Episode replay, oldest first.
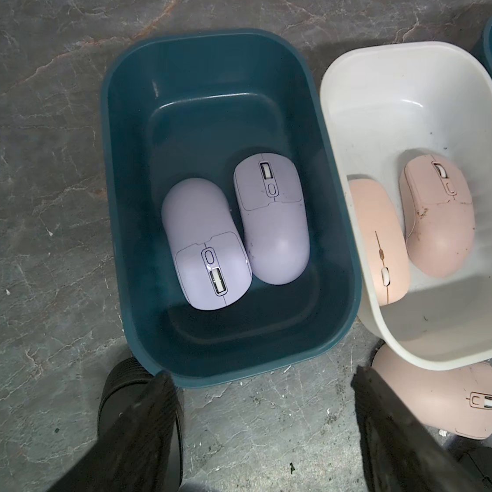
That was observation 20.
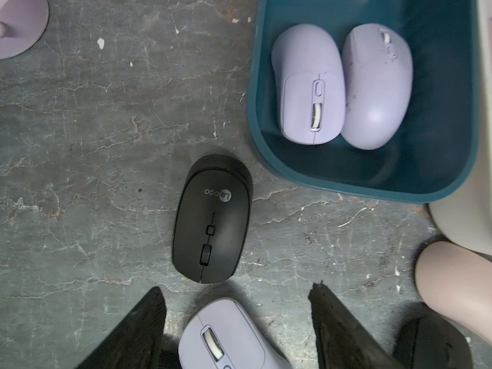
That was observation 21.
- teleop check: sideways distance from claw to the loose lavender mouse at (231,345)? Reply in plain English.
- 0.5 cm left.
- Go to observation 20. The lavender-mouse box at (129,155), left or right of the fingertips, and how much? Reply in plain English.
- That's 11.3 cm left.
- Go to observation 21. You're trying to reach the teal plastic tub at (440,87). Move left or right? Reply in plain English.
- Pretty sure it's right.
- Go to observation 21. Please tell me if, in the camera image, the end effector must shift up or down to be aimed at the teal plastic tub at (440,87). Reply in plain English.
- Up from the camera's view.
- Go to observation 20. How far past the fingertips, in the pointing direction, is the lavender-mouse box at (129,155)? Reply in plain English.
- The lavender-mouse box at (129,155) is 18.1 cm ahead.
